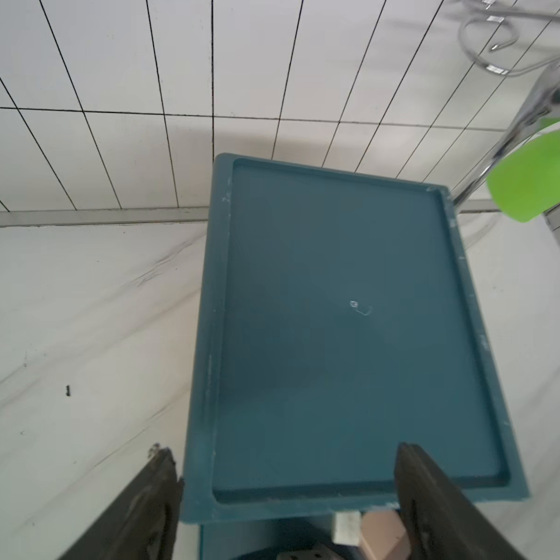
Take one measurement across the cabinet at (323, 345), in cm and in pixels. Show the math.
Physical size ≈ 21.7 cm
Opposite edges: (287, 163), (356, 511)
Size in the image = √((356 − 287)² + (511 − 163)²) = 355 px
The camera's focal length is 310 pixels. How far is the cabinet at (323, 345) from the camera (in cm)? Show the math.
Distance = focal length × physical size ÷ size in the image = 310 × 21.7 ÷ 355 = 18.9 cm
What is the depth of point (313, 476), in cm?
16.7
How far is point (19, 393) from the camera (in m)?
0.329
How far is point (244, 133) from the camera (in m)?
0.394
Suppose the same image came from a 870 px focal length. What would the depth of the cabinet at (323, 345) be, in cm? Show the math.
Distance = focal length × physical size ÷ size in the image = 870 × 21.7 ÷ 355 = 53.2 cm
